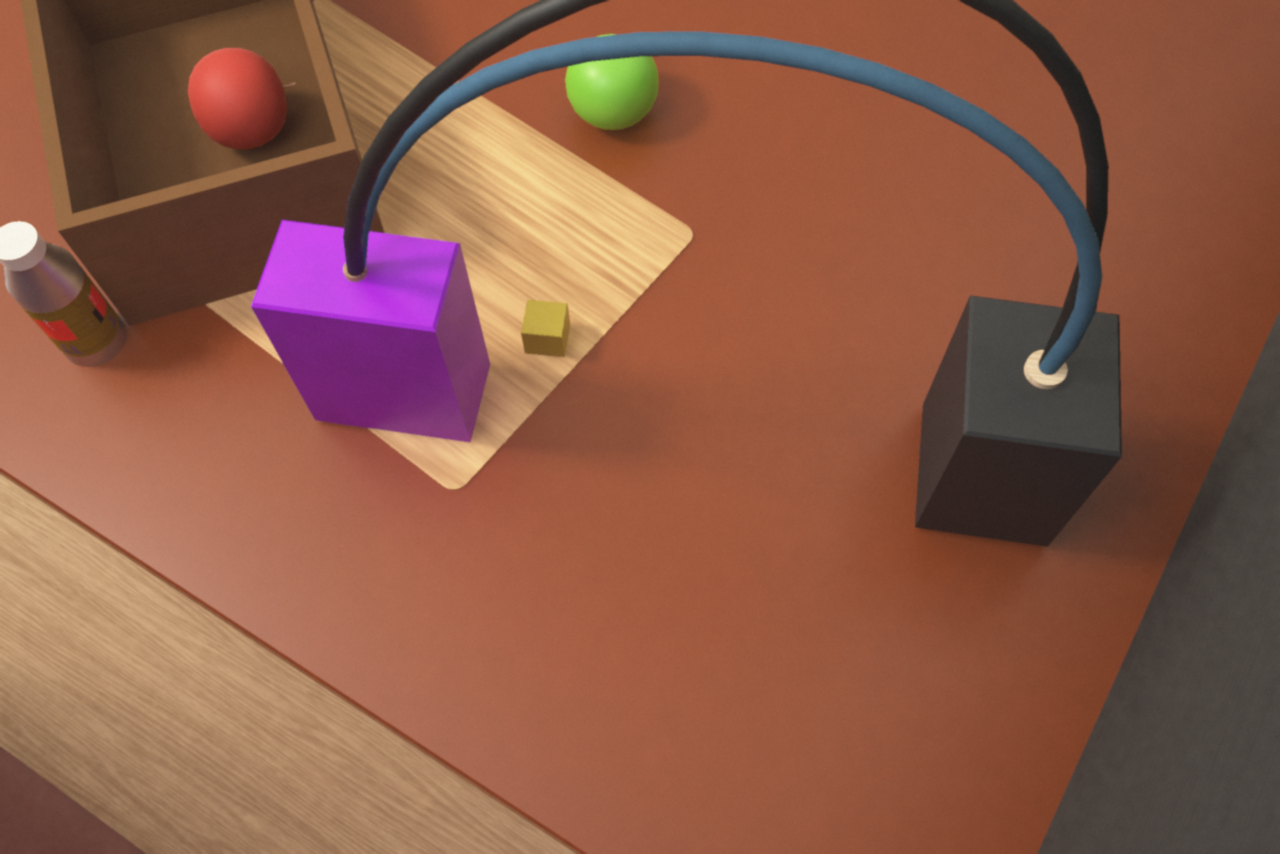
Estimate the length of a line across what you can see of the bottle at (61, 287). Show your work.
Physical size ≈ 4.6 cm
Edge pixels: (30, 315), (82, 270)
Size in the image = √((82 - 30)² + (315 - 270)²) = 69 px
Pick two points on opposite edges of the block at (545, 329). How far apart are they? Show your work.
Physical size ≈ 3.8 cm
Edge pixels: (543, 354), (548, 301)
Size in the image = √((548 - 543)² + (354 - 301)²) = 53 px
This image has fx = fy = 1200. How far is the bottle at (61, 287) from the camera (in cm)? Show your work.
Distance = focal length × physical size / size in the image = 1200 × 4.6 / 69 = 80.0 cm
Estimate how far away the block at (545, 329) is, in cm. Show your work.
Distance = focal length × physical size / size in the image = 1200 × 3.8 / 53 = 86.0 cm
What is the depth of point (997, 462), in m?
0.706
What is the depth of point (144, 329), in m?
0.892
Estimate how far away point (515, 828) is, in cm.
132.2
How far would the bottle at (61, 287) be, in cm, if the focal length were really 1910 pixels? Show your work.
Distance = focal length × physical size / size in the image = 1910 × 4.6 / 69 = 127.3 cm
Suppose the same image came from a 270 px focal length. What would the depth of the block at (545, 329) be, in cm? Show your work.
Distance = focal length × physical size / size in the image = 270 × 3.8 / 53 = 19.4 cm
